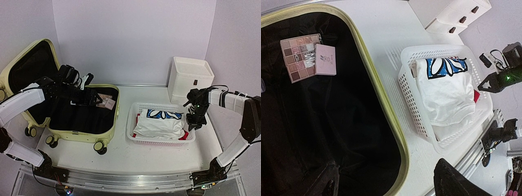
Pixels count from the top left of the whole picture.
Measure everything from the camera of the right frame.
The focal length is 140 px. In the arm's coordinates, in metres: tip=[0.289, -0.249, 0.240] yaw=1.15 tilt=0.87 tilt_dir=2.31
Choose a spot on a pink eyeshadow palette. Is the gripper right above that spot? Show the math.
Pink eyeshadow palette: at (299, 57)
Going straight down, the gripper lands at: (345, 149)
Gap right in the picture ~ -0.128 m
Gap up in the picture ~ 0.184 m
Picture right, in the arm's axes = (cos(yaw), sin(yaw)) = (cos(1.15), sin(1.15)) = (0.408, 0.913)
Picture up, in the arm's axes = (-sin(yaw), cos(yaw)) = (-0.913, 0.408)
Move = gap right * picture right + gap up * picture up = -0.128 * (0.408, 0.913) + 0.184 * (-0.913, 0.408) = (-0.220, -0.042) m
Goal = tip + move = (0.289, -0.249) + (-0.220, -0.042) = (0.069, -0.291) m
Distance to move = sqrt((-0.220)**2 + (-0.042)**2) = 0.224 m
Lined up (within 0.02 m)? 0.224 >= 0.02, so no
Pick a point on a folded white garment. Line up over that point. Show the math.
Folded white garment: at (444, 96)
Going straight down, the gripper lands at: (345, 149)
Gap right in the picture ~ 0.254 m
Gap up in the picture ~ 0.141 m
Picture right, in the arm's axes = (cos(yaw), sin(yaw)) = (cos(1.15), sin(1.15)) = (0.408, 0.913)
Picture up, in the arm's axes = (-sin(yaw), cos(yaw)) = (-0.913, 0.408)
Move = gap right * picture right + gap up * picture up = 0.254 * (0.408, 0.913) + 0.141 * (-0.913, 0.408) = (-0.025, 0.289) m
Goal = tip + move = (0.289, -0.249) + (-0.025, 0.289) = (0.264, 0.040) m
Distance to move = sqrt((-0.025)**2 + 0.289**2) = 0.290 m
Lined up already (within 0.02 m)? 0.290 >= 0.02, so no
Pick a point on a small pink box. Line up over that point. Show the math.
Small pink box: at (325, 60)
Going straight down, the gripper lands at: (345, 149)
Gap right in the picture ~ -0.068 m
Gap up in the picture ~ 0.192 m
Picture right, in the arm's axes = (cos(yaw), sin(yaw)) = (cos(1.15), sin(1.15)) = (0.408, 0.913)
Picture up, in the arm's axes = (-sin(yaw), cos(yaw)) = (-0.913, 0.408)
Move = gap right * picture right + gap up * picture up = -0.068 * (0.408, 0.913) + 0.192 * (-0.913, 0.408) = (-0.203, 0.016) m
Goal = tip + move = (0.289, -0.249) + (-0.203, 0.016) = (0.086, -0.233) m
Distance to move = sqrt((-0.203)**2 + 0.016**2) = 0.204 m
Lined up already (within 0.02 m)? 0.204 >= 0.02, so no
